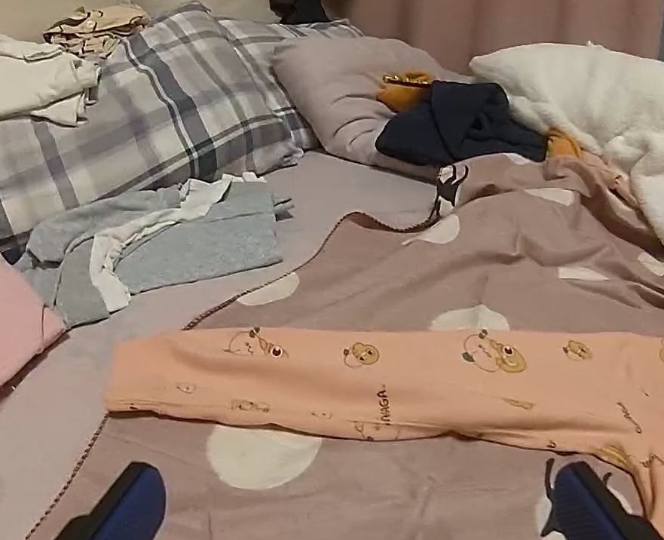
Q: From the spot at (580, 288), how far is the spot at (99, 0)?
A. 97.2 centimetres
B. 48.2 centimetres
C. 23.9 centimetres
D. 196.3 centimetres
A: A.
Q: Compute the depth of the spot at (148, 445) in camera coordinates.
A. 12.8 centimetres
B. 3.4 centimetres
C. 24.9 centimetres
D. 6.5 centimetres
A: C.
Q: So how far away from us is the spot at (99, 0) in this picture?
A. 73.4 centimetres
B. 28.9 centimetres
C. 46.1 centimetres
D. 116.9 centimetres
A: A.
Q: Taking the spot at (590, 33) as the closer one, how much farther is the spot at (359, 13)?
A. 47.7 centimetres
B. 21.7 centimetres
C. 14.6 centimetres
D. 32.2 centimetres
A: D.
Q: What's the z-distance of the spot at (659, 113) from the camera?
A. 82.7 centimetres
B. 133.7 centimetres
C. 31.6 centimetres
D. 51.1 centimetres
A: D.
